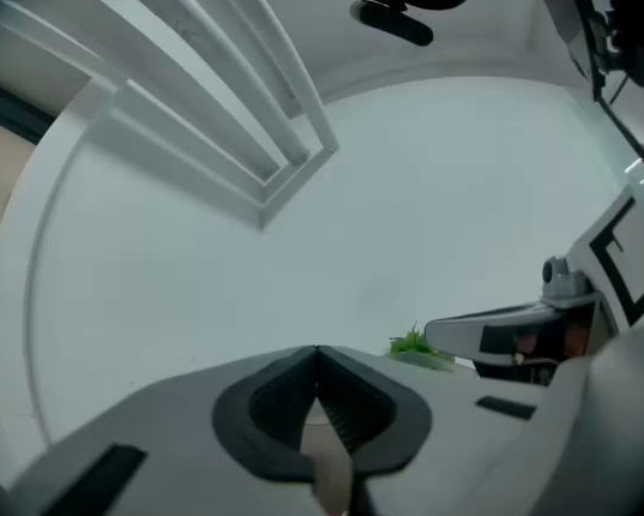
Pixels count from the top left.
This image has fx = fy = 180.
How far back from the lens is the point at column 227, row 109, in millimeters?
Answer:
It's roughly 640 mm from the lens.
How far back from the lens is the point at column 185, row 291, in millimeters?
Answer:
It's roughly 547 mm from the lens.
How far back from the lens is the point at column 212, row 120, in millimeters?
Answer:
It's roughly 639 mm from the lens.
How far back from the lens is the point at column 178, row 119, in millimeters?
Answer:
It's roughly 479 mm from the lens.
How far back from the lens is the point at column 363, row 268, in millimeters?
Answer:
It's roughly 773 mm from the lens.
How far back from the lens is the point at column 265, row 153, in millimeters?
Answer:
It's roughly 910 mm from the lens.
